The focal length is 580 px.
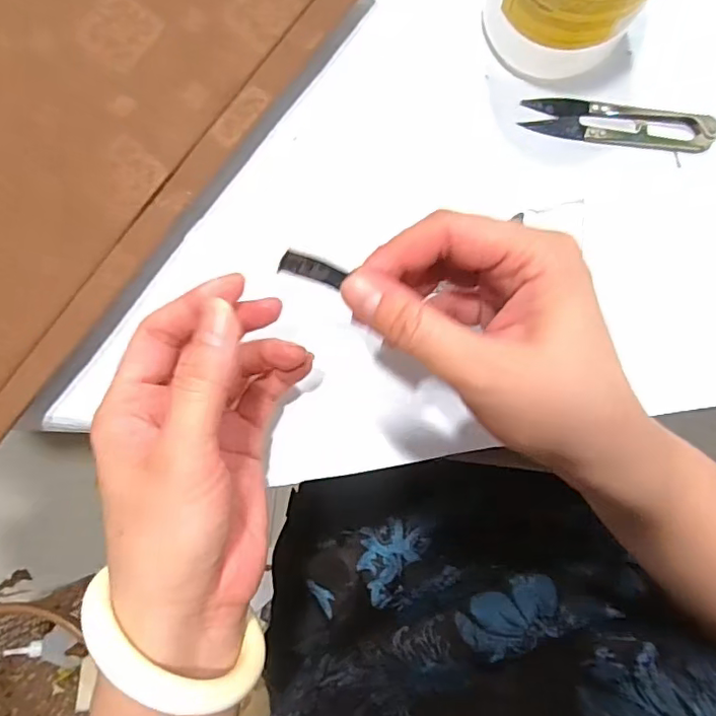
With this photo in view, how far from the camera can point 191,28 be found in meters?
0.302

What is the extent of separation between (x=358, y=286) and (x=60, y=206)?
0.176 metres

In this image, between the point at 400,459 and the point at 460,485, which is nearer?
the point at 400,459

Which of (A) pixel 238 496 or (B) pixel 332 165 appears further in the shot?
(B) pixel 332 165

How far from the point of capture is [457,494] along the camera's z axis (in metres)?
0.416

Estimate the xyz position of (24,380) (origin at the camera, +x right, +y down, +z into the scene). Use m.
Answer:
(-0.172, 0.012, 0.307)

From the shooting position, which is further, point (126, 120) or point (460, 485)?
point (460, 485)

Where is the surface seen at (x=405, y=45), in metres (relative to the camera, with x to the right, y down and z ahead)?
(0.027, -0.177, 0.333)

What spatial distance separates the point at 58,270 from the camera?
11.99 inches

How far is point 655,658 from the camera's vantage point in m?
0.220

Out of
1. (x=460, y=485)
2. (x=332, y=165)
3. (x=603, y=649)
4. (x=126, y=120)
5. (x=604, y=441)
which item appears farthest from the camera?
(x=460, y=485)

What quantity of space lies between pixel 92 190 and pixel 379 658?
0.890ft

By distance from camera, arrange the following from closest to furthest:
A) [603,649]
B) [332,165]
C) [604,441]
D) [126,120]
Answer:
[604,441]
[603,649]
[126,120]
[332,165]

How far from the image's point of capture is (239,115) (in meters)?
0.307

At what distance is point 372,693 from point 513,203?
10.03 inches

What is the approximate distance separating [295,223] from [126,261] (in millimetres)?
93

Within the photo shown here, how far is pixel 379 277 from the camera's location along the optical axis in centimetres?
22.2

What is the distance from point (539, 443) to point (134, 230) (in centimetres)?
22.8

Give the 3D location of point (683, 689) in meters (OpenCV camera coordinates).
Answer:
(0.120, 0.122, 0.203)

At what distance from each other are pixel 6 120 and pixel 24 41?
3.9 centimetres

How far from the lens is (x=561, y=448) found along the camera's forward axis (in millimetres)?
209

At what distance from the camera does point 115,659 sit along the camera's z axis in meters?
0.223

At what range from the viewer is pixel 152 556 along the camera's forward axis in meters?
0.215
